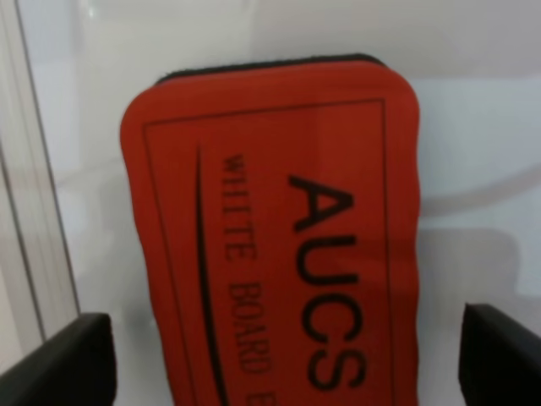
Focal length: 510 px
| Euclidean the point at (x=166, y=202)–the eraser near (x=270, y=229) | 0.02 m |
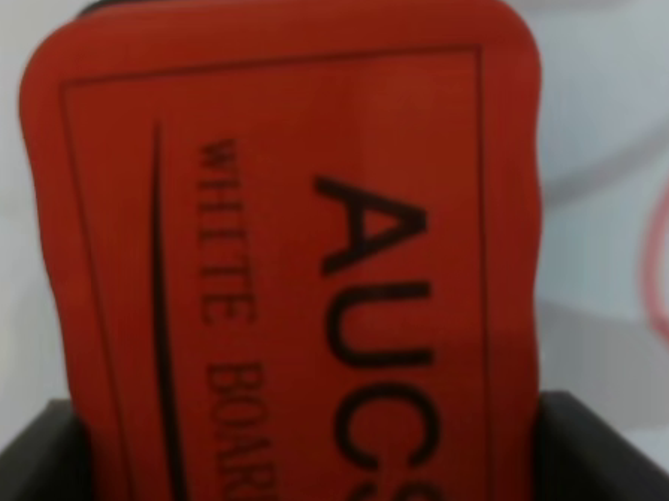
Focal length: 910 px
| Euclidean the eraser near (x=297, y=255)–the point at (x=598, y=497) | 0.04 m |
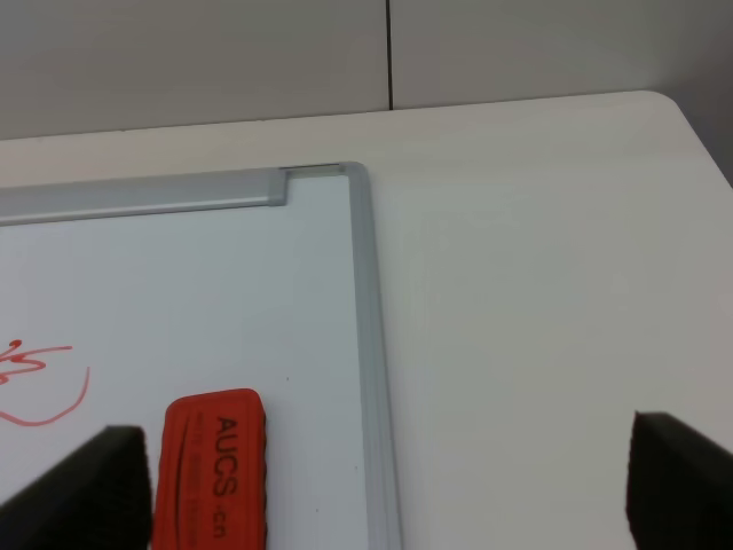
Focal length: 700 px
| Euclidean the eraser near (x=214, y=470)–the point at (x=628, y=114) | 0.47 m |
